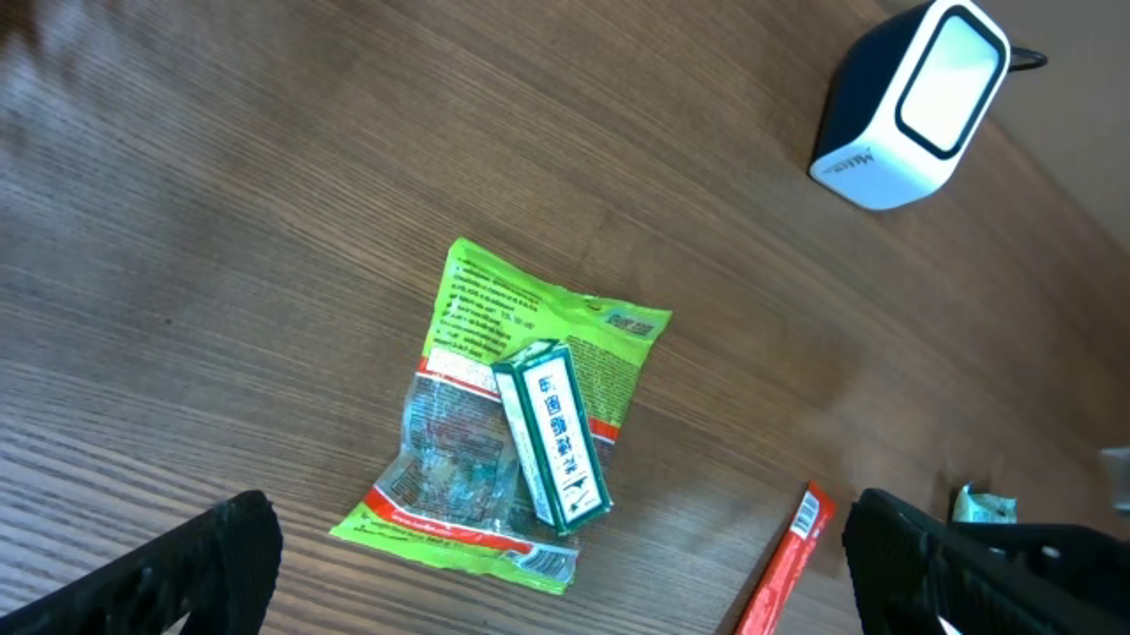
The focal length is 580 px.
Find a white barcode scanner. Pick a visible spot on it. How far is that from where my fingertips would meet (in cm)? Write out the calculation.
Where the fingertips would meet: pixel (560, 521), depth ≈ 9.5 cm
White barcode scanner: pixel (924, 69), depth ≈ 37.0 cm
Ahead = object depth − fingertip depth = 37.0 − 9.5 = 27.5 cm
Right of the fingertips ≈ 23.5 cm
Down from the fingertips ≈ -19.7 cm
Straight-line distance = √(ahead² + right² + down²) = √(27.5² + 23.5² + (-19.7)²) = 41.2 cm
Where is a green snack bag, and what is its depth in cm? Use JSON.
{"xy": [445, 514], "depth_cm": 28.1}
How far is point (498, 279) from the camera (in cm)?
30.1
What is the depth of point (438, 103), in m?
0.312
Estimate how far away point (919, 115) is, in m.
0.379
